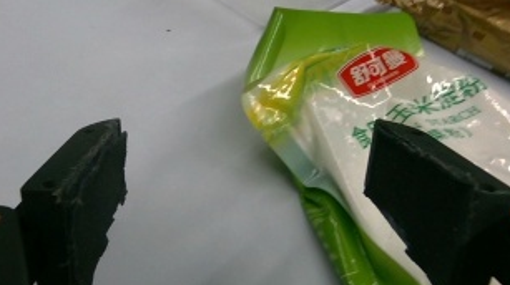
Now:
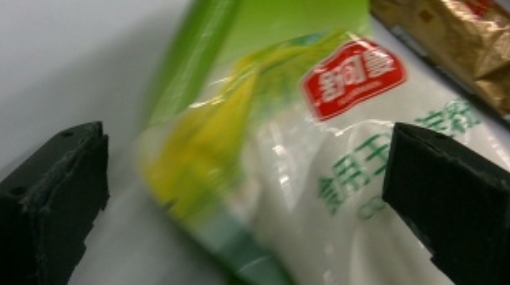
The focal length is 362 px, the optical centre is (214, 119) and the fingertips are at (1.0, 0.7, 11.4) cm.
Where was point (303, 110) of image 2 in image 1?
[340, 90]
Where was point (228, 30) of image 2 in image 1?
[280, 47]
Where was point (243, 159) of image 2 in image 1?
[303, 114]
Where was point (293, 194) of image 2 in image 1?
[334, 138]
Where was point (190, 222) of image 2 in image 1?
[272, 145]
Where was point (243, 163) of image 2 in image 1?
[303, 116]
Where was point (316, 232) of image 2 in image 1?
[351, 161]
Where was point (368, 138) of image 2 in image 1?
[392, 107]
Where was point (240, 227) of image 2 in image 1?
[303, 154]
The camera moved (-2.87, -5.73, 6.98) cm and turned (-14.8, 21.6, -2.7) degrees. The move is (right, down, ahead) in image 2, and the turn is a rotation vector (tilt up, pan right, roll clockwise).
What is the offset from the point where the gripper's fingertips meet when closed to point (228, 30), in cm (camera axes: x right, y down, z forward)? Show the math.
Same point in image 1: (280, 47)
Lens distortion: small
Without the rotation = (280, 47) rotated by (14.8, -21.6, 2.7) degrees = (147, -59)
Disparity in y = -59 - 30 = -89 px
Pixels from centre = -59 - 119 = -178 px
Depth = (focal length * move down - pixels from centre * move ahead) / disparity = (362 * (-5.73) - (-178) * 6.98) / (-89) = (-2074.26 - (-1242.44)) / (-89) = -831.82 / (-89) = 9.3 cm
Right of the camera = (x - centre x) * depth / focal length = (228 - 214) * 9.3 / 362 = 0.4 cm
Down from the camera = (y - centre y) * depth / focal length = (30 - 119) * 9.3 / 362 = -2.3 cm
Offset = (right, down, depth) - fingertips = (0.4, -2.3, 9.3) - (1.0, 0.7, 11.4) = (-0.6, -3.0, -2.1) cm
Between the fingers? no
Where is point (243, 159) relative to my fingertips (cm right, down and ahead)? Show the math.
Same point in image 1: (303, 114)
Lens distortion: small
Without the rotation = (303, 114) rotated by (14.8, -21.6, 2.7) degrees = (167, 19)
Disparity in y = 19 - 159 = -140 px
Pixels from centre = 19 - 119 = -100 px
Depth = (focal length * move down - pixels from centre * move ahead) / disparity = (362 * (-5.73) - (-100) * 6.98) / (-140) = (-2074.26 - (-698)) / (-140) = -1376.26 / (-140) = 9.8 cm
Right of the camera = (x - centre x) * depth / focal length = (243 - 214) * 9.8 / 362 = 0.8 cm
Down from the camera = (y - centre y) * depth / focal length = (159 - 119) * 9.8 / 362 = 1.1 cm
Offset = (right, down, depth) - fingertips = (0.8, 1.1, 9.8) - (1.0, 0.7, 11.4) = (-0.2, 0.4, -1.6) cm
Between the fingers? yes
